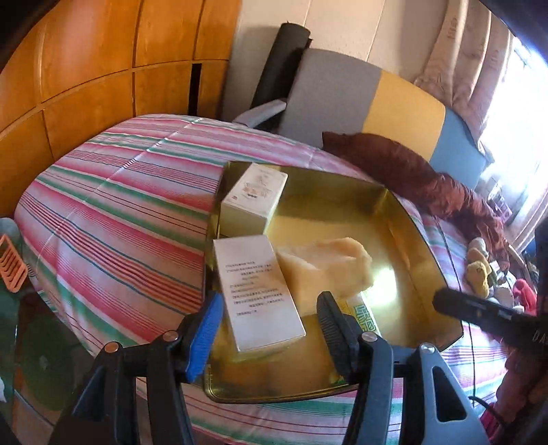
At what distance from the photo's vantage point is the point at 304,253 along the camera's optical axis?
17.3 centimetres

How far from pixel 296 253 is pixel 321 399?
0.444 ft

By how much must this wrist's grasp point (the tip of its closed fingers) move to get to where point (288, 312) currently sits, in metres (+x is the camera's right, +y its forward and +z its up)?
(0.014, 0.013, -0.017)

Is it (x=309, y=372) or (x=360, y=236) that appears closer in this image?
(x=309, y=372)

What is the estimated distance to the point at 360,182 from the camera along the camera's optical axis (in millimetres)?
309

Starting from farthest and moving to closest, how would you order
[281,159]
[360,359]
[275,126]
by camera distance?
[275,126], [281,159], [360,359]

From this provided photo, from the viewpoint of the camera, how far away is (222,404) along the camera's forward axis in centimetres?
13.0

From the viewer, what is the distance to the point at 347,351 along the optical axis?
6.9 cm

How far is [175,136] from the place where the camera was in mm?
407

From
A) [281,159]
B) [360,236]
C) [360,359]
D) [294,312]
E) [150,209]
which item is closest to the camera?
[360,359]

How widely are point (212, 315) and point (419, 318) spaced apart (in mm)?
260

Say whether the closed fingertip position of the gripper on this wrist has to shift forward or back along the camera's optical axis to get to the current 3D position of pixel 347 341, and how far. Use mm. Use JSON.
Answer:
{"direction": "back", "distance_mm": 58}

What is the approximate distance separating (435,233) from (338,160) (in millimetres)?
282

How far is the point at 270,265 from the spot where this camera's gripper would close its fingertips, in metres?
0.04

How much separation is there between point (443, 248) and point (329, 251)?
1.160ft

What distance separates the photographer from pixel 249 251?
17.1cm

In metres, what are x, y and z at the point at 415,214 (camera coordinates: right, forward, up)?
(0.325, 0.386, 0.056)

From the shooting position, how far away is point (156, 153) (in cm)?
34.7

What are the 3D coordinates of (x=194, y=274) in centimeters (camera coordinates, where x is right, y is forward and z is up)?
(-7.7, 20.5, -3.6)

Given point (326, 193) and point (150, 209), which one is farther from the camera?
point (326, 193)

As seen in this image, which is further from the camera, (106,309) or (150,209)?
(150,209)

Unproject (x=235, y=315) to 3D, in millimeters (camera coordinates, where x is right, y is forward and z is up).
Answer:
(-23, 134, -51)

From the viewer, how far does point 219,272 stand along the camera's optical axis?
15.4 cm

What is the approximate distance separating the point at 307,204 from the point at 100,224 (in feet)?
0.99

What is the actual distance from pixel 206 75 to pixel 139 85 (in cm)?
46.0

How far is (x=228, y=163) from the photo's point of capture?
0.27 m

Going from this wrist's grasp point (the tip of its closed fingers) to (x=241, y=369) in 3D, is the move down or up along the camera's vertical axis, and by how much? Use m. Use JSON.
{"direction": "down", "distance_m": 0.073}
